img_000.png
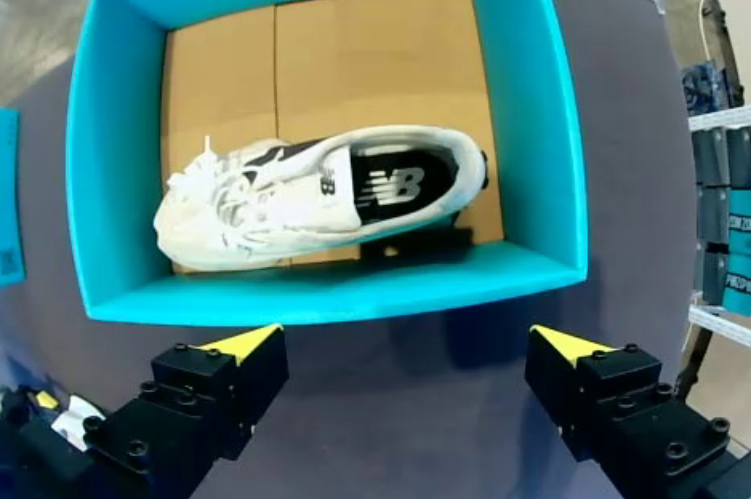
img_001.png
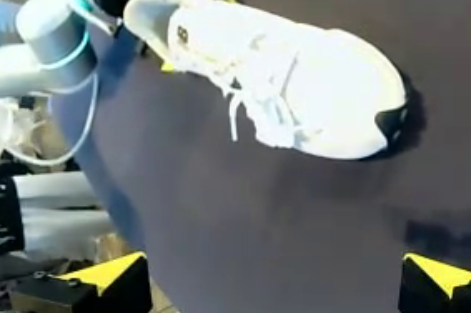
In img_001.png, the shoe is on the right.
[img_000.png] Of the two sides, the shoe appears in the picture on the left.
